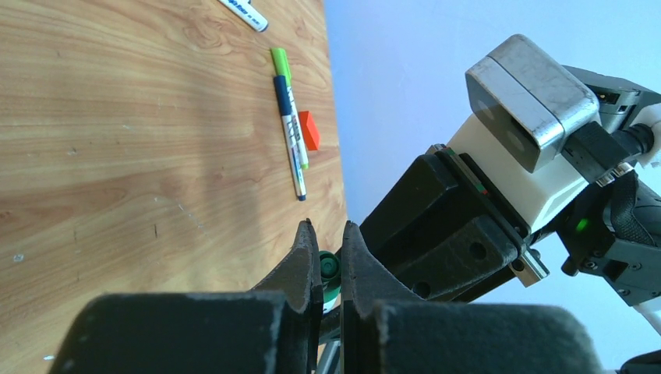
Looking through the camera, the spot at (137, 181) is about 6.8 inches away.
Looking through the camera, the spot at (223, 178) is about 9.8 inches away.
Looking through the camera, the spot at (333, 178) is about 22.8 inches away.
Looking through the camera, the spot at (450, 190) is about 6.1 inches away.
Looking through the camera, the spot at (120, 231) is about 6.3 inches away.
